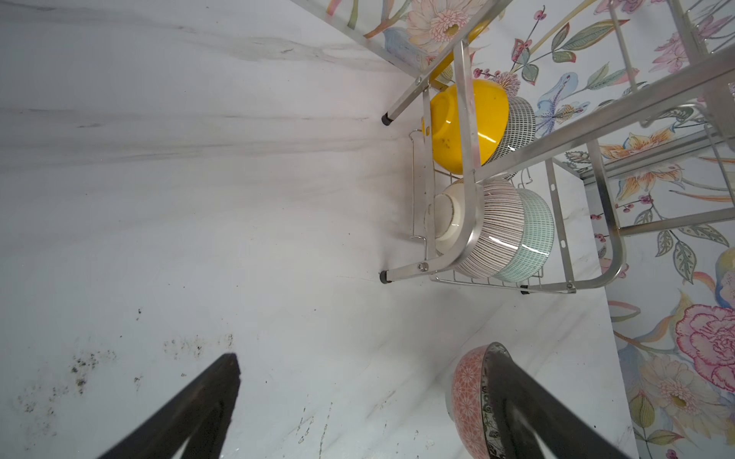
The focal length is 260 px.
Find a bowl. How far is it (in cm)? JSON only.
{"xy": [537, 243], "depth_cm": 27.9}
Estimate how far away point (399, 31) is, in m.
0.449
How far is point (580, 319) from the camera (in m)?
0.560
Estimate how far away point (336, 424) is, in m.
0.271
